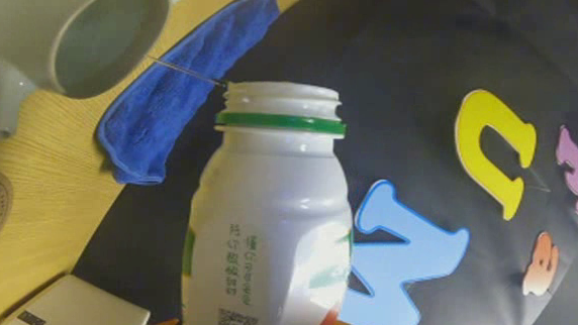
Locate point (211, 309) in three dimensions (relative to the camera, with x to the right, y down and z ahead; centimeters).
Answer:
(-2.5, 5.6, 9.0)

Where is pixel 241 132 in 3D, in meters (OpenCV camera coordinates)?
(-0.014, -0.011, 0.093)

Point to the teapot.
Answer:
(37, 23)

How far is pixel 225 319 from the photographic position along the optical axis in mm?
88

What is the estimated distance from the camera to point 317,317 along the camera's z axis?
95 mm

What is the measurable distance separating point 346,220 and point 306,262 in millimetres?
22

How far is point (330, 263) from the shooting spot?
3.71 inches

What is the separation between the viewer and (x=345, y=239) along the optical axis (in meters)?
0.099

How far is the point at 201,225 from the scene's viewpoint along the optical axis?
0.090m

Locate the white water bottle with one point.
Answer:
(268, 240)

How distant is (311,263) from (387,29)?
2.229 feet

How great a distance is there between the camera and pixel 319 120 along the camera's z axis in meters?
0.094

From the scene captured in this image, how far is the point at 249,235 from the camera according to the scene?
0.085 meters

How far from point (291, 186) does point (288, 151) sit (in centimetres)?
1.2

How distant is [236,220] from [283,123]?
0.114 feet

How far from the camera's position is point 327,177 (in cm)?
9.7

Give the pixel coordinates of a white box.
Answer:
(70,322)
